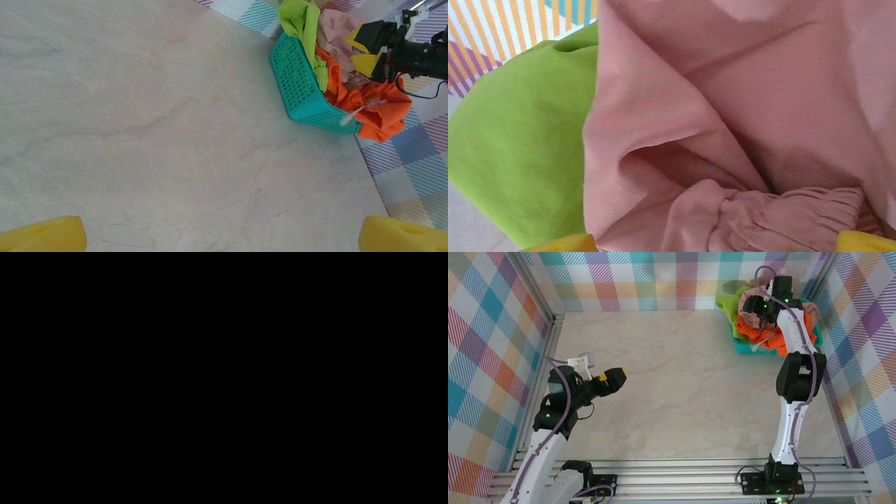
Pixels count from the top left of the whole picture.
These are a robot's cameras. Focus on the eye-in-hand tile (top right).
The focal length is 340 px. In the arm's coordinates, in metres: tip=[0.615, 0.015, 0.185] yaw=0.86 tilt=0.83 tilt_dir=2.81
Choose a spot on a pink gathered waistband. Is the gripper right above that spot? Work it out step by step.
Pink gathered waistband: at (791, 251)
Going straight down, the gripper lands at: (731, 248)
Error right in the picture ≈ 0.018 m
Error up in the picture ≈ -0.001 m
Picture right, in the arm's axes = (cos(yaw), sin(yaw)) = (cos(0.86), sin(0.86)) = (0.652, 0.758)
Picture up, in the arm's axes = (-sin(yaw), cos(yaw)) = (-0.758, 0.652)
Move = error right × picture right + error up × picture up = 0.018 × (0.652, 0.758) + (-0.001) × (-0.758, 0.652) = (0.012, 0.013) m
New position = tip + move = (0.615, 0.015) + (0.012, 0.013) = (0.627, 0.028) m
Distance to move = √(0.012² + 0.013²) = 0.018 m
Lined up (within 0.02 m)? 0.018 < 0.02, so yes
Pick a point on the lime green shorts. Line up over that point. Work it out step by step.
Lime green shorts: at (522, 147)
Going straight down, the gripper lands at: (731, 248)
Error right in the picture ≈ -0.087 m
Error up in the picture ≈ 0.038 m
Picture right, in the arm's axes = (cos(yaw), sin(yaw)) = (cos(0.86), sin(0.86)) = (0.652, 0.758)
Picture up, in the arm's axes = (-sin(yaw), cos(yaw)) = (-0.758, 0.652)
Move = error right × picture right + error up × picture up = -0.087 × (0.652, 0.758) + 0.038 × (-0.758, 0.652) = (-0.086, -0.041) m
New position = tip + move = (0.615, 0.015) + (-0.086, -0.041) = (0.529, -0.026) m
Distance to move = √((-0.086)² + (-0.041)²) = 0.095 m
Lined up already (within 0.02 m)? 0.095 ≥ 0.02, so no
